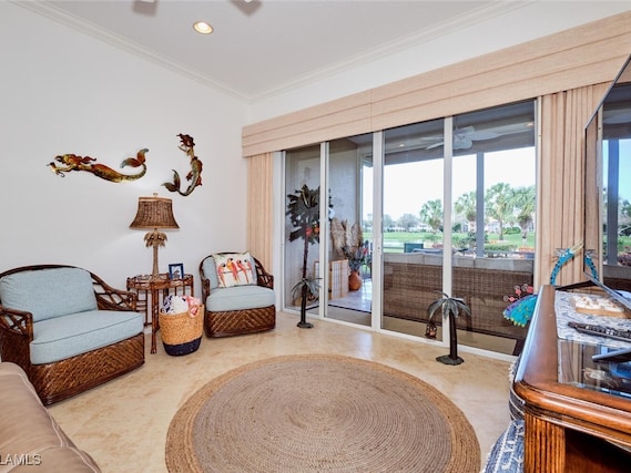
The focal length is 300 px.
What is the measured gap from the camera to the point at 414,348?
282cm

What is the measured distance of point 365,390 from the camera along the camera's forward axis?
2089mm

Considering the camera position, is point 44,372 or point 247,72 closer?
point 44,372

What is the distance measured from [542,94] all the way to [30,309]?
13.5 feet

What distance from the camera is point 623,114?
48.8 inches

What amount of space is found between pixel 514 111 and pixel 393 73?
1193mm

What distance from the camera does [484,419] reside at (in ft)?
5.75

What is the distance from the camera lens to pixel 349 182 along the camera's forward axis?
11.8 feet

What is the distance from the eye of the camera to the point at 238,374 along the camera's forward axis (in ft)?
7.59

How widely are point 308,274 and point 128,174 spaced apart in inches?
92.6

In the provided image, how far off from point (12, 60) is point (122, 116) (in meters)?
0.80

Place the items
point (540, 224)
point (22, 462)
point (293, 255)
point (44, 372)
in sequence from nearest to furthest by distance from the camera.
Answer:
1. point (22, 462)
2. point (44, 372)
3. point (540, 224)
4. point (293, 255)

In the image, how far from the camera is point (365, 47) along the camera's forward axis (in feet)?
9.92

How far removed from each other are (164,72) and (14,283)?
8.22 feet

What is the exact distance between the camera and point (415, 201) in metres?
3.04

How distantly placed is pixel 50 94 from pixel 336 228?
117 inches

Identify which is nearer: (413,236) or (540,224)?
(540,224)

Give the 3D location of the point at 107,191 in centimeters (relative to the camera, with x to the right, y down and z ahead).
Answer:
(-202, -44, 291)

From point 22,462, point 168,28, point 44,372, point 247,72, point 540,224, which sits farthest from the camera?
point 247,72

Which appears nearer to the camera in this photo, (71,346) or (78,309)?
(71,346)

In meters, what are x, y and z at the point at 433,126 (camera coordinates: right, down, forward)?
(1.16, -1.08, 2.91)

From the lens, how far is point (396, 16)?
2.57 metres

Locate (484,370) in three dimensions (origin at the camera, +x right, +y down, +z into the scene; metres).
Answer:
(1.35, 1.07, 2.35)
